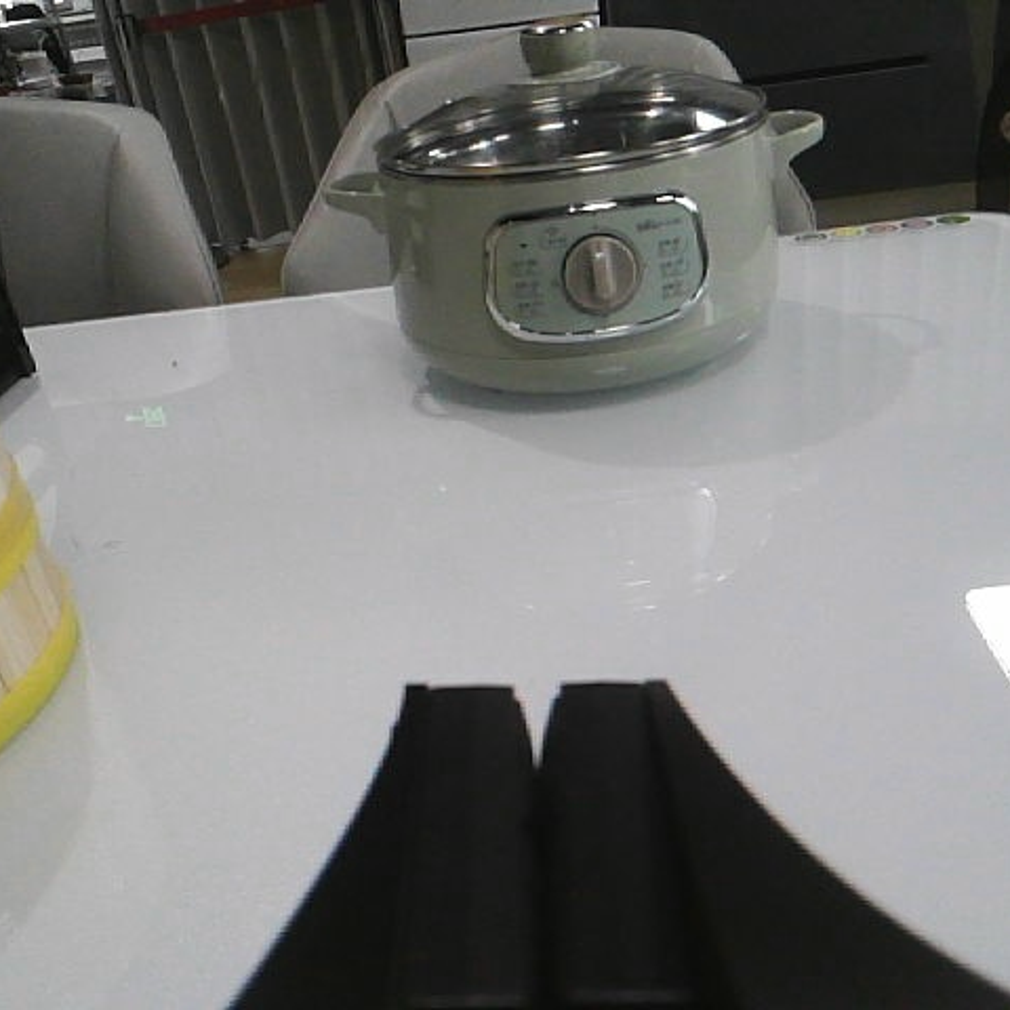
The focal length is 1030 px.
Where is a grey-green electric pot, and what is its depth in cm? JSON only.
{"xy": [577, 215], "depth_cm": 53.3}
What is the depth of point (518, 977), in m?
0.075
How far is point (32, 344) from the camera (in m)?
0.834
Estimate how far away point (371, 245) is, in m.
0.934
